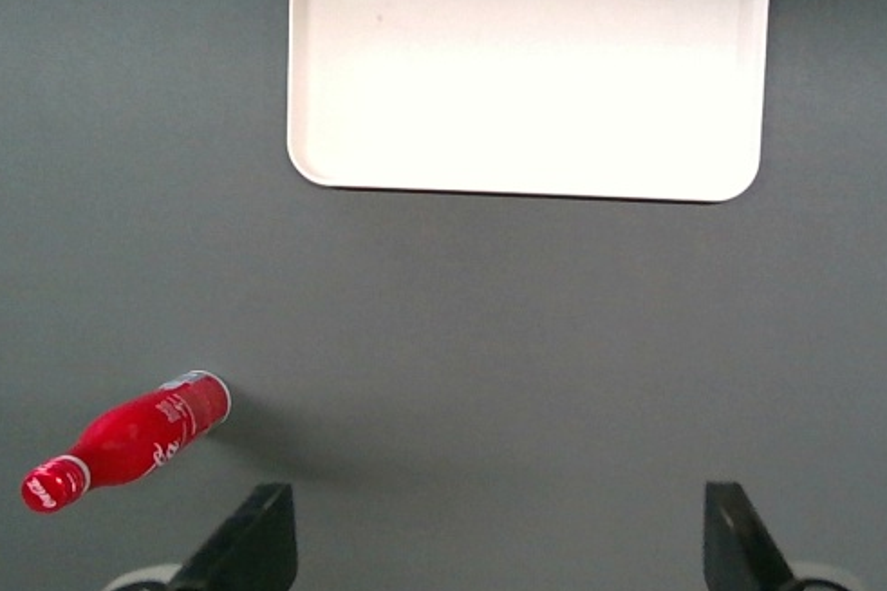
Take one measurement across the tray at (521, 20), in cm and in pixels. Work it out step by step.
Real span ≈ 37.8 cm
Edge pixels: (291, 13), (764, 32)
Apparent span = √((764 - 291)² + (32 - 13)²) = 473 px
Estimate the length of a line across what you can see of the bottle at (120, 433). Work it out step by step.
Real span ≈ 5.0 cm
Edge pixels: (109, 411), (141, 475)
Apparent span = √((141 - 109)² + (475 - 411)²) = 72 px
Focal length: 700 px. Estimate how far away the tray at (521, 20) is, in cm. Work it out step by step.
Depth = focal length × real span / apparent span = 700 × 37.8 / 473 = 55.9 cm
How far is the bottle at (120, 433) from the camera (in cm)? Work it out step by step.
Depth = focal length × real span / apparent span = 700 × 5.0 / 72 = 48.6 cm
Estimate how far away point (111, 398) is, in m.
0.578
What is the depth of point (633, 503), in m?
0.591
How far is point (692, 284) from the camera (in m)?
0.576
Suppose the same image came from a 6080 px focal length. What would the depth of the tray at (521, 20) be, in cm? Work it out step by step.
Depth = focal length × real span / apparent span = 6080 × 37.8 / 473 = 485.9 cm
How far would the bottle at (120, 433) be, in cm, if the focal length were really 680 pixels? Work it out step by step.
Depth = focal length × real span / apparent span = 680 × 5.0 / 72 = 47.2 cm
